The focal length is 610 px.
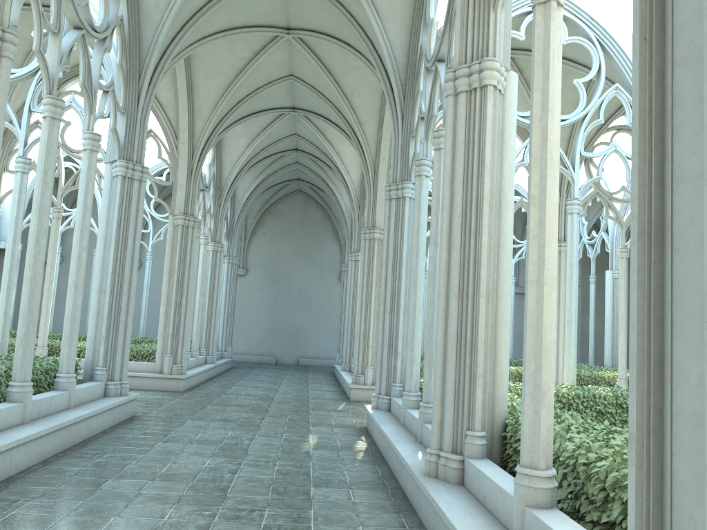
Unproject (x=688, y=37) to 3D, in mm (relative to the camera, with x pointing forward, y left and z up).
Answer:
(2037, -1115, 757)

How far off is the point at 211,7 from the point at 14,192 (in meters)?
4.47

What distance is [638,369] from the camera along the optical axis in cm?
207

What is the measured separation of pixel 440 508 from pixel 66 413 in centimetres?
524

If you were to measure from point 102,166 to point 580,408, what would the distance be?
21353 millimetres

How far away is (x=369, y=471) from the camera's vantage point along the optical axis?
6.97m

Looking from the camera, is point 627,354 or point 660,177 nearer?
point 660,177

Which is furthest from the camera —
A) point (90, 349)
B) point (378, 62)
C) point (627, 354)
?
point (627, 354)

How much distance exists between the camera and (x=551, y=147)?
155 inches

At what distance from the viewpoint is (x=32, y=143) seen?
9918 millimetres

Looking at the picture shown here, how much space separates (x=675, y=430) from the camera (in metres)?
1.96

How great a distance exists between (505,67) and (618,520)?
395 centimetres

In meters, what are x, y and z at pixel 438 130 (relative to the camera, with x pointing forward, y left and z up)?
(7.39, -1.03, 1.62)

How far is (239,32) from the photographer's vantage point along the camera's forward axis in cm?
1188

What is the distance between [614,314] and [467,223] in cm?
1624

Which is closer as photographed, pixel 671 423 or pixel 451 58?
pixel 671 423

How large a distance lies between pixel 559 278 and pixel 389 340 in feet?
22.2

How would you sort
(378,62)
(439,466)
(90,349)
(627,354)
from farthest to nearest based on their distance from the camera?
(627,354) > (378,62) > (90,349) > (439,466)

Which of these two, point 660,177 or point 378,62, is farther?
point 378,62

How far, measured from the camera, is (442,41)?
7.83m

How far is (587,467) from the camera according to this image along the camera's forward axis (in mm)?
3958

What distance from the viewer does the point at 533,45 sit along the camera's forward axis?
4.10 meters

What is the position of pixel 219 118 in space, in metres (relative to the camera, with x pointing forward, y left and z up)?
(14.72, 3.23, 3.53)
